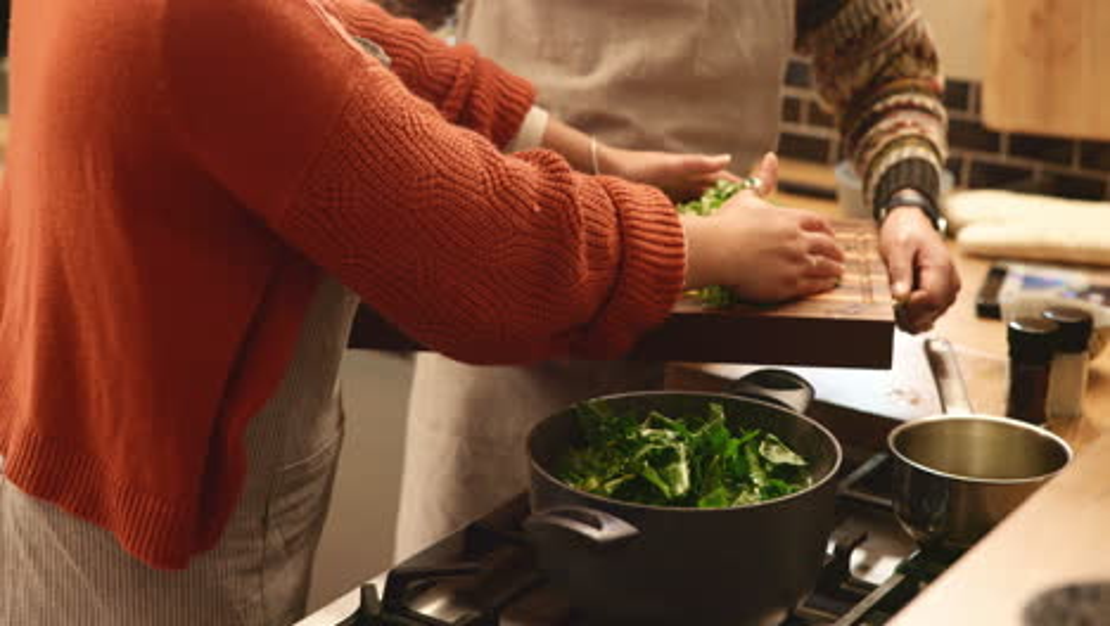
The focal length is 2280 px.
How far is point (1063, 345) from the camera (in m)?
2.134
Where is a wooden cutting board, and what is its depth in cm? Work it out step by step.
Location: (753, 326)
Endpoints: (349, 345), (890, 311)
Size in pixels = √((890 − 349)² + (345 − 311)²) = 542 px
Physical size ≈ 45.0 cm
Distance = focal length × physical size / size in pixels = 2280 × 45.0 / 542 = 189.3 cm
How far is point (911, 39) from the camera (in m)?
2.410
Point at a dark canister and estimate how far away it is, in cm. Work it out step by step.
Location: (1068, 363)
Endpoints: (1063, 423), (1073, 307)
Size in pixels = √((1073 − 1063)² + (423 − 307)²) = 116 px
Physical size ≈ 10.9 cm
Distance = focal length × physical size / size in pixels = 2280 × 10.9 / 116 = 214.2 cm
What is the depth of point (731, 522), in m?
1.595
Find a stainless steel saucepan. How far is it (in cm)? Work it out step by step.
Location: (966, 463)
Endpoints: (930, 546), (985, 416)
Size in pixels = √((985 − 930)² + (546 − 416)²) = 141 px
Physical size ≈ 11.3 cm
Distance = focal length × physical size / size in pixels = 2280 × 11.3 / 141 = 182.7 cm
